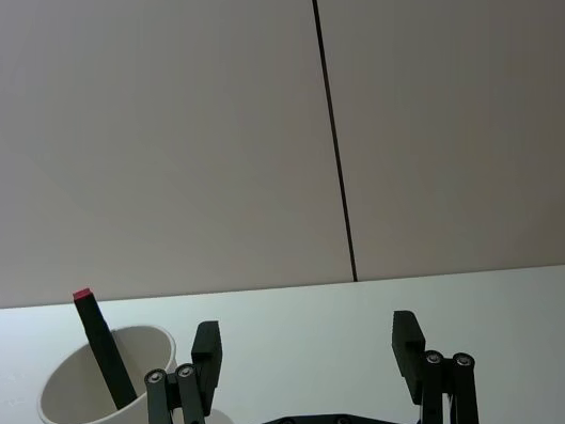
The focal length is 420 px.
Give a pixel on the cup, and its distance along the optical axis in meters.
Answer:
(85, 403), 0.308 meters

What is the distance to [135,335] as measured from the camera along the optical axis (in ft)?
1.07

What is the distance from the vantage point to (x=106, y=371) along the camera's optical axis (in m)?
0.31

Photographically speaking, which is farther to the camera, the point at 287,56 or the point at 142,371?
the point at 287,56

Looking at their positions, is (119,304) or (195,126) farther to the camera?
(119,304)

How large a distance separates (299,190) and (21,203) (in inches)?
13.93

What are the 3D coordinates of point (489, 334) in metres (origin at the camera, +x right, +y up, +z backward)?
(0.203, -0.121, -0.405)

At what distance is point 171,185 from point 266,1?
22.7cm

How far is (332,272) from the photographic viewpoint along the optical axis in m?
0.52

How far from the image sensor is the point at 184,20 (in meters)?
0.41

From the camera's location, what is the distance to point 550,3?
0.35 m

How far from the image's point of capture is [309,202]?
47.9 centimetres

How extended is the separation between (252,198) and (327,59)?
17.5cm

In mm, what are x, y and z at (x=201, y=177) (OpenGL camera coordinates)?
(-92, 39, -485)

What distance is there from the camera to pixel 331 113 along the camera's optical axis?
1.412 feet

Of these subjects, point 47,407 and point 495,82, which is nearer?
point 47,407

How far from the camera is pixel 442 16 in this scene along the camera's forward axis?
1.213 feet

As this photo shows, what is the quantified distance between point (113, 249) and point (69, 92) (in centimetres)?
20.1
